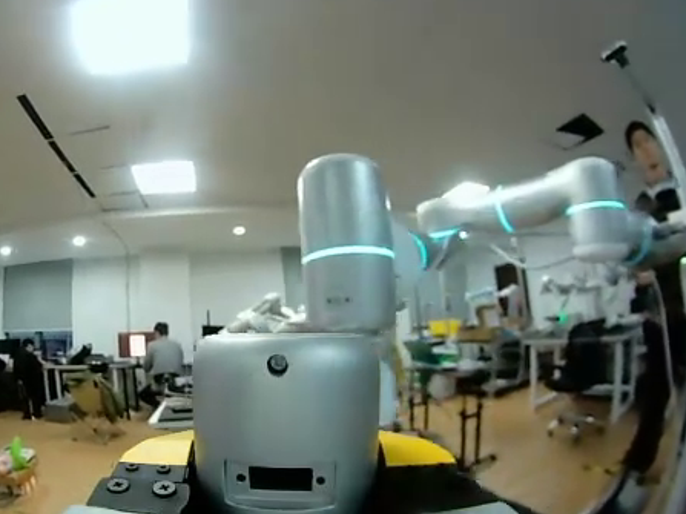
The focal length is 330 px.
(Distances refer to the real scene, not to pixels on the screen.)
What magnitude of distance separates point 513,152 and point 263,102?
8.296 feet

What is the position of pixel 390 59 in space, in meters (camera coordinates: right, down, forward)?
(0.349, -1.277, 1.806)

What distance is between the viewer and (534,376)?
276.0 centimetres

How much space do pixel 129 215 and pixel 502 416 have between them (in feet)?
15.158

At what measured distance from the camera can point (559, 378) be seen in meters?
2.185

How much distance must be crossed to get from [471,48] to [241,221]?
10.887 feet

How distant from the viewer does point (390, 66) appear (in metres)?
1.881

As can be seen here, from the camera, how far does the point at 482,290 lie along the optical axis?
4.602 m

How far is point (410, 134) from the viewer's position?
2707 millimetres

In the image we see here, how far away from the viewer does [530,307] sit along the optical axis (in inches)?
186.56

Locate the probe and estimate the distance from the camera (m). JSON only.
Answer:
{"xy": [286, 439], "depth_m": 0.064}

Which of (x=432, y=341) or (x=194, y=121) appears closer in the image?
(x=194, y=121)

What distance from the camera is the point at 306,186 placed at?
1.140 feet

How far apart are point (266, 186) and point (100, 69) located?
2.254 m

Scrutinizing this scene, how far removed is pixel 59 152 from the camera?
180.2 cm

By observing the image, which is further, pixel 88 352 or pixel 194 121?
pixel 88 352

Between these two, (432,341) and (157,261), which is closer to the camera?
(157,261)

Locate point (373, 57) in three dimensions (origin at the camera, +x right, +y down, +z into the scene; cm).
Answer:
(23.9, -127.2, 178.9)
